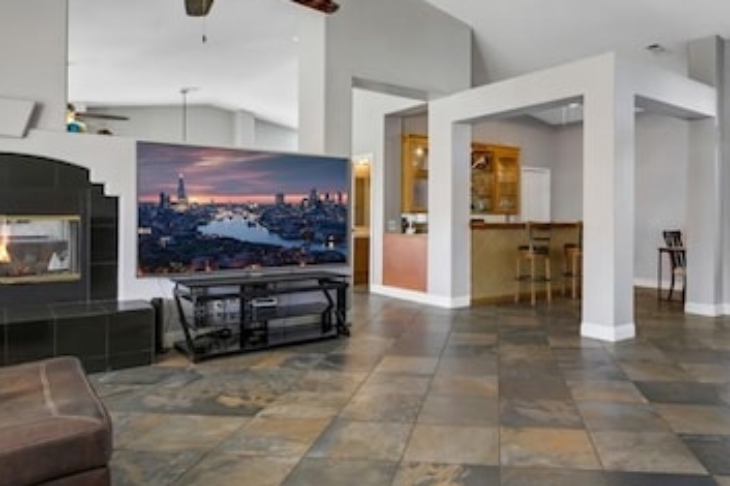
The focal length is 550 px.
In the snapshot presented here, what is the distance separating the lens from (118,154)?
193 inches

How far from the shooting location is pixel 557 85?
5.05 m

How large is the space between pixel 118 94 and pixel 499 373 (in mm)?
9229

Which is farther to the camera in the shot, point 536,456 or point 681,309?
point 681,309

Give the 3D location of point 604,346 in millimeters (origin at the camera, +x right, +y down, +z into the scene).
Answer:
(2076, 884, 4505)

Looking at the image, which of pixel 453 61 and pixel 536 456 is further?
pixel 453 61

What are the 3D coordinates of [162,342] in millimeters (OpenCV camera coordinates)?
(-1634, 812, 5004)

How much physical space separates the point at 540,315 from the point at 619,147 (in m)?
2.22

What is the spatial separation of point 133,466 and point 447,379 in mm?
1916

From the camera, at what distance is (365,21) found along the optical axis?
20.2ft

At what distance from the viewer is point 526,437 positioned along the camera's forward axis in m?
2.74

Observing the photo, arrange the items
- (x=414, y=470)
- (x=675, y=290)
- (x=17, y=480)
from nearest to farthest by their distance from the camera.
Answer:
(x=17, y=480) < (x=414, y=470) < (x=675, y=290)

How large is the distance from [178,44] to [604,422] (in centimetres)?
678

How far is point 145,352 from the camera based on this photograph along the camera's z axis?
451cm

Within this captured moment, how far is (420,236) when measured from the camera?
7131 millimetres

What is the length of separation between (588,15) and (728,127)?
2.08m

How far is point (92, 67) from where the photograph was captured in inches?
330

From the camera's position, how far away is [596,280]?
4.84m

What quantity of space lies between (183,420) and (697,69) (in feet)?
20.6

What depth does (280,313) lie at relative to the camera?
17.1 feet

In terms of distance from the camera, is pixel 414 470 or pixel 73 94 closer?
pixel 414 470

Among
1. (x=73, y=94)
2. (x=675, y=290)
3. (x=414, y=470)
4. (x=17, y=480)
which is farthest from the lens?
(x=73, y=94)

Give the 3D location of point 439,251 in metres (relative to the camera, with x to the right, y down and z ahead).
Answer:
(0.96, 0.09, 6.69)
